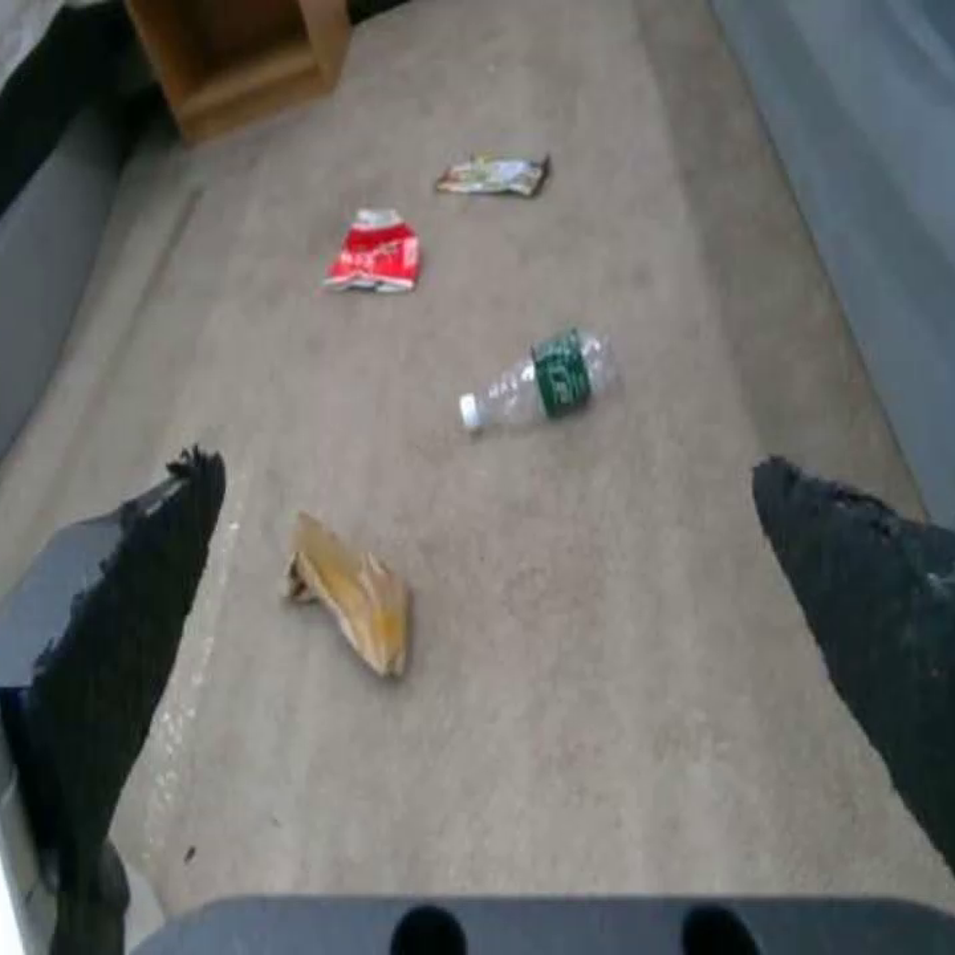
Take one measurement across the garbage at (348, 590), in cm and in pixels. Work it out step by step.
Physical size ≈ 15.5 cm
Endpoints: (292, 542), (408, 641)
Size in pixels = sqrt((408 - 292)^2 + (641 - 542)^2) = 153 px
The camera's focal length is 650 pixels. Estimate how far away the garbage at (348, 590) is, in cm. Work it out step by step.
Depth = focal length * physical size / size in pixels = 650 * 15.5 / 153 = 65.8 cm
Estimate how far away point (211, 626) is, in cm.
73.0
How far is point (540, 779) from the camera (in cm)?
53.0
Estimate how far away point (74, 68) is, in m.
1.38
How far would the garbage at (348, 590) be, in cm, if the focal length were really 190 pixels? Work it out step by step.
Depth = focal length * physical size / size in pixels = 190 * 15.5 / 153 = 19.2 cm
